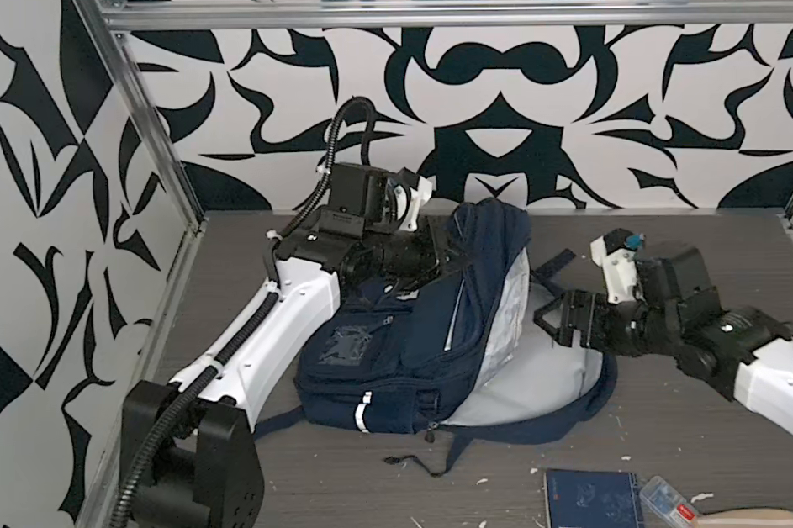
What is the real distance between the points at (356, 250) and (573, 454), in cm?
48.3
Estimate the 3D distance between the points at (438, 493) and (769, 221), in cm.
85.3
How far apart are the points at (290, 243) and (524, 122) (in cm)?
61.1
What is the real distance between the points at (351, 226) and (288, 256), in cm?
8.8
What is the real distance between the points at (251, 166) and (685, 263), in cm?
86.5
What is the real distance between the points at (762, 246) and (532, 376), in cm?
57.1
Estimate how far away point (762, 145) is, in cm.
118.0
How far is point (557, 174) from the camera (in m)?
1.24
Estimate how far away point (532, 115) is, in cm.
113.0
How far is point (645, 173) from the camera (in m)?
1.23
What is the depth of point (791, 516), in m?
0.85
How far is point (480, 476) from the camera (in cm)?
91.4
